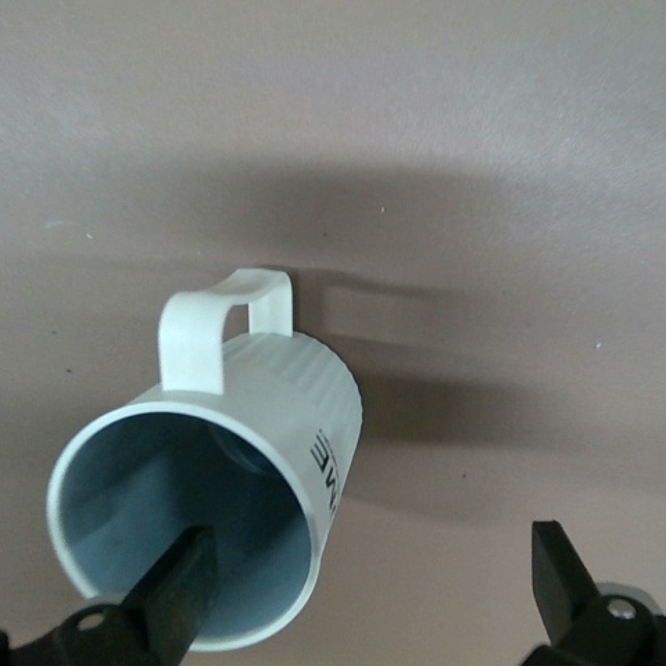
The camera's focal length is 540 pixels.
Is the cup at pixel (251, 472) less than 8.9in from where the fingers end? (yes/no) Yes
